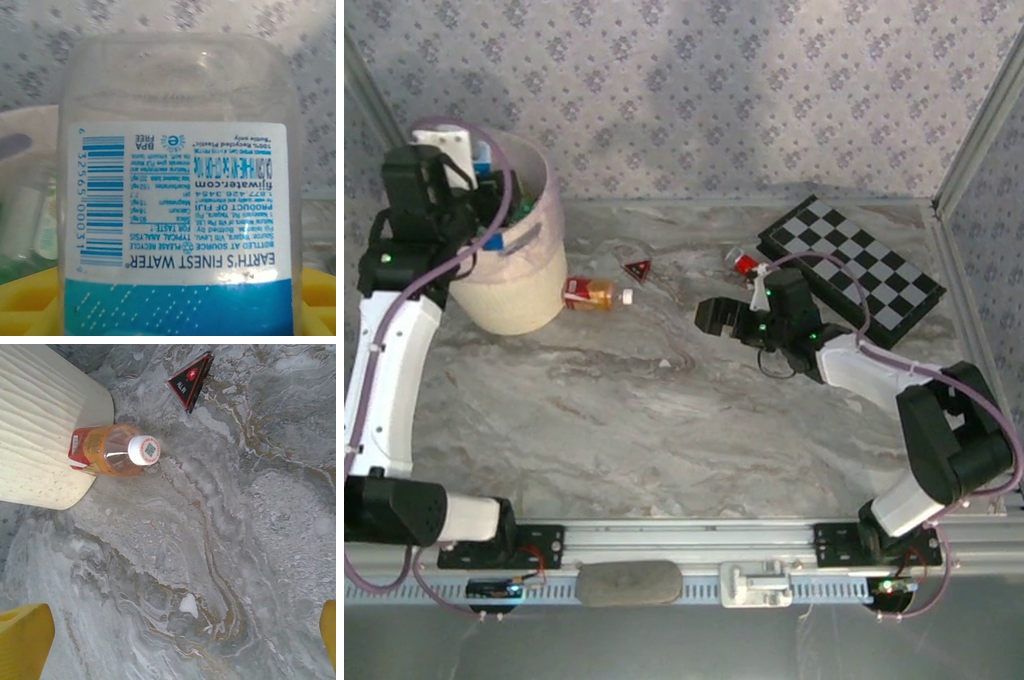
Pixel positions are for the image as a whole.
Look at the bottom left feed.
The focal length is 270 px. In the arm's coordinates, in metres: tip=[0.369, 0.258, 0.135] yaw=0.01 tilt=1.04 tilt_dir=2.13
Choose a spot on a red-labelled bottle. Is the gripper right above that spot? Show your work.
Red-labelled bottle: pixel (110, 449)
Going straight down, the gripper lands at: (308, 616)
Error right in the picture ≈ -0.150 m
Error up in the picture ≈ 0.168 m
Picture right, in the arm's axes = (cos(yaw), sin(yaw)) = (cos(0.01), sin(0.01)) = (1.000, 0.010)
Picture up, in the arm's axes = (-sin(yaw), cos(yaw)) = (-0.010, 1.000)
Move = error right × picture right + error up × picture up = -0.150 × (1.000, 0.010) + 0.168 × (-0.010, 1.000) = (-0.152, 0.167) m
New position = tip + move = (0.369, 0.258) + (-0.152, 0.167) = (0.217, 0.425) m
Length of the move = √((-0.152)² + 0.167²) = 0.226 m
Lined up (within 0.02 m)? 0.226 ≥ 0.02, so no
